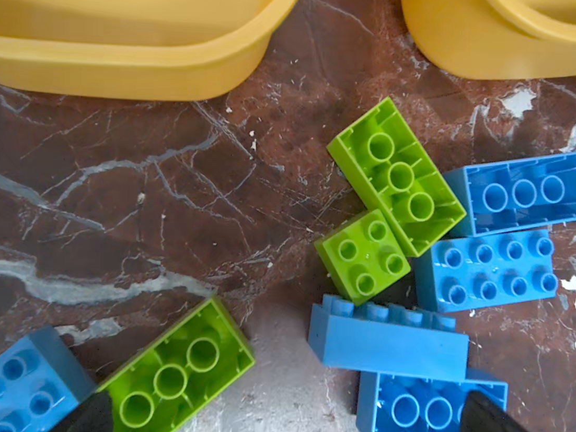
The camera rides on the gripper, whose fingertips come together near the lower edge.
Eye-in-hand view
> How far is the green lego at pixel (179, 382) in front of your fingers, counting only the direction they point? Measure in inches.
That'd be 1.6 in.
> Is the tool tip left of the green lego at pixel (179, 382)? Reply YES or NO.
NO.
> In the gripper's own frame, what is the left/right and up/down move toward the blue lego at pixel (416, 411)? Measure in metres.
Shift 0.060 m right and 0.057 m down.
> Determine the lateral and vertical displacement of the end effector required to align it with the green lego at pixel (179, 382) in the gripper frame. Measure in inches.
Move 1.7 in left and 1.5 in down.
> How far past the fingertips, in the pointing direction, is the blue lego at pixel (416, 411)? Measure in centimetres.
Something like 4.2 cm.
